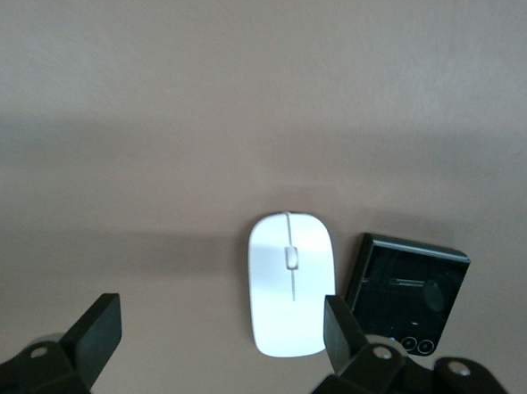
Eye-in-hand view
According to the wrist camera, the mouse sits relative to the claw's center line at 0.6cm up.
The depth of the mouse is 22.8cm.
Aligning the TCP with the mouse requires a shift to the right.
